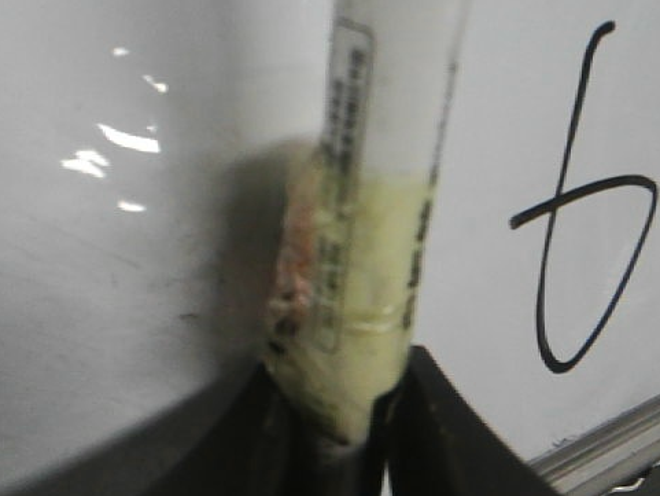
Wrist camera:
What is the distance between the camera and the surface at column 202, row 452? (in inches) Roughly 3.2 inches.
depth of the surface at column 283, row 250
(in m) Roughly 0.093 metres.
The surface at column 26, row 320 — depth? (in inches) Roughly 3.8 inches.
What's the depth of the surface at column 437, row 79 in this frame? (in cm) Roughly 7.0 centimetres.
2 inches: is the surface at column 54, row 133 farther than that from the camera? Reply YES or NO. YES.
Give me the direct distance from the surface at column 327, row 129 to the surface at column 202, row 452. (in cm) Roughly 4.0 centimetres.
